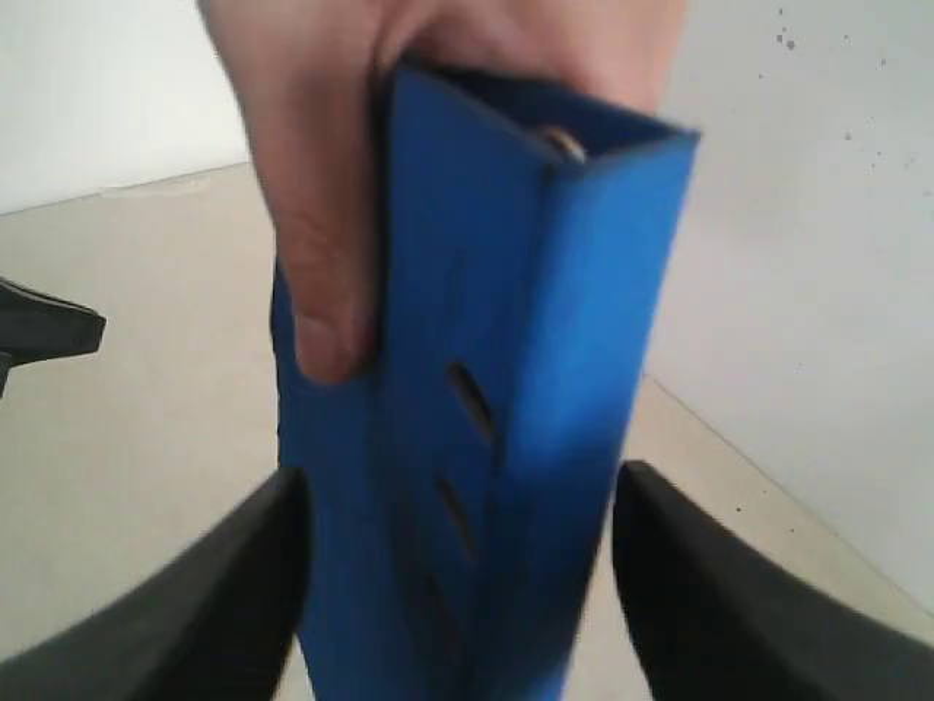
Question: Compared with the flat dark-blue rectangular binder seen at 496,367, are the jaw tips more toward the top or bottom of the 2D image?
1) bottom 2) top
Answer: 1) bottom

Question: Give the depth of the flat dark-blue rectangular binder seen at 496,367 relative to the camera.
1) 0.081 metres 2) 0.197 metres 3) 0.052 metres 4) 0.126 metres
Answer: 1) 0.081 metres

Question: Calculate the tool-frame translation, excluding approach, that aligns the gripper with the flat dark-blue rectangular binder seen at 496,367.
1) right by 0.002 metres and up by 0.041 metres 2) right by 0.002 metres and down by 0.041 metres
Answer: 1) right by 0.002 metres and up by 0.041 metres

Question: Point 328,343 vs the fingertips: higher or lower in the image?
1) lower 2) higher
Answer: 2) higher

